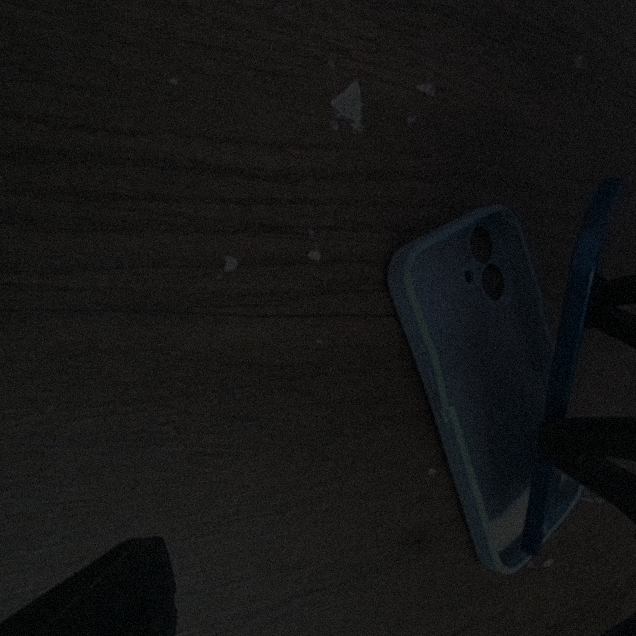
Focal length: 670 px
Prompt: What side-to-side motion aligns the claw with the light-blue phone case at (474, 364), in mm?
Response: 31 mm right

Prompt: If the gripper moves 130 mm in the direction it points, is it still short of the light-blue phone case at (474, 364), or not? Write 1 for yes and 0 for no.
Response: 1

